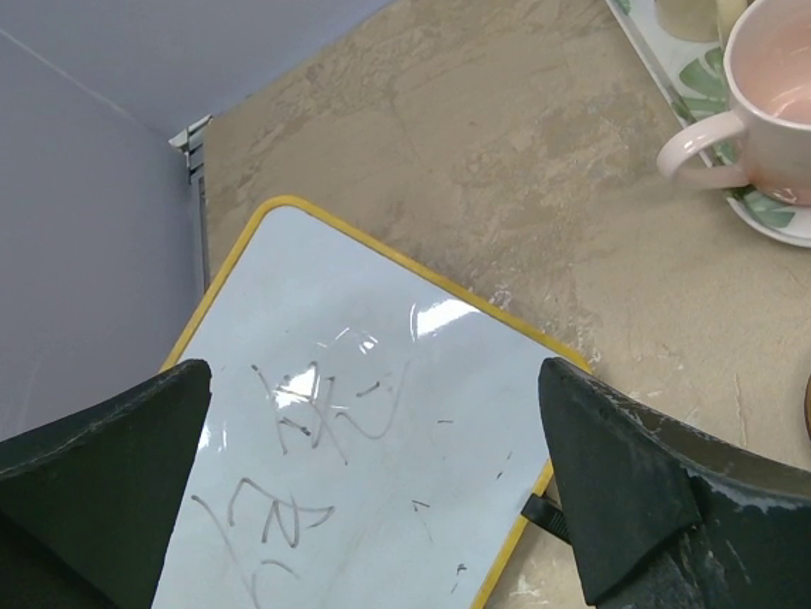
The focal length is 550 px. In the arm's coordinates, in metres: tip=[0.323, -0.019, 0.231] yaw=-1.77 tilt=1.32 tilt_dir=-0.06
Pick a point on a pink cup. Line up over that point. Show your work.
Pink cup: pixel (787, 47)
Where the gripper would land: (566, 462)
Gap right in the image ~ 0.155 m
Gap up in the image ~ 0.187 m
Image right, in the arm's axes = (cos(yaw), sin(yaw)) = (cos(-1.77), sin(-1.77)) = (-0.198, -0.980)
Image up, in the arm's axes = (-sin(yaw), cos(yaw)) = (0.980, -0.198)
Move = gap right * image right + gap up * image up = 0.155 * (-0.198, -0.980) + 0.187 * (0.980, -0.198) = (0.153, -0.189) m
Target = tip + move = (0.323, -0.019) + (0.153, -0.189) = (0.476, -0.208) m
Distance to move = sqrt(0.153**2 + (-0.189)**2) = 0.243 m
Lined up before the move (within 0.02 m)? 0.243 >= 0.02, so no
